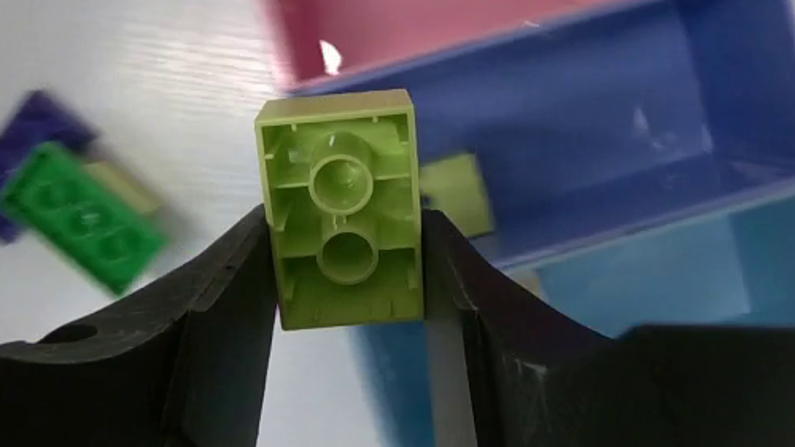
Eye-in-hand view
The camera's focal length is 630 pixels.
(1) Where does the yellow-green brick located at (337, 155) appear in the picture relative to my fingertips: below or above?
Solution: above
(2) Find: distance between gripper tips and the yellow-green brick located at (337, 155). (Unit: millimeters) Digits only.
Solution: 29
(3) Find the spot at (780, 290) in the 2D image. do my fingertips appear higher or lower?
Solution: higher
